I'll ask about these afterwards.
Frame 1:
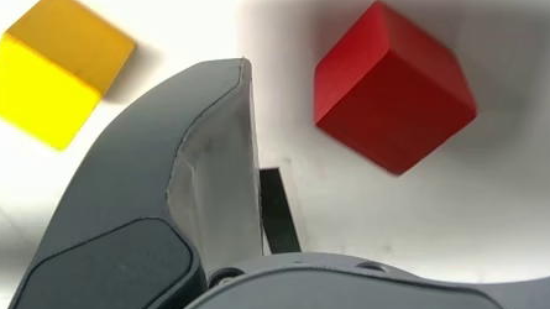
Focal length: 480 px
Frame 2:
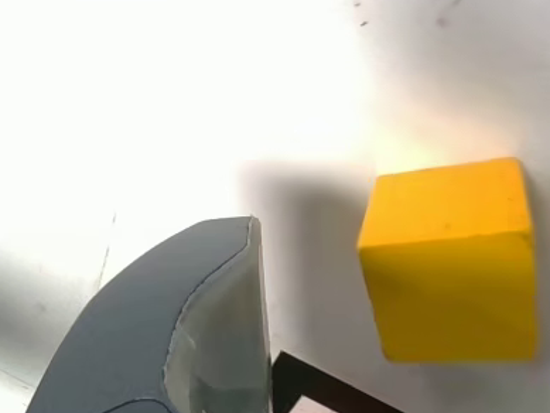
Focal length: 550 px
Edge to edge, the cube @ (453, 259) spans 4 cm.
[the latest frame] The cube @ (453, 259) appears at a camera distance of 13 cm.
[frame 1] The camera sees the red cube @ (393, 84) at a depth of 16 cm.
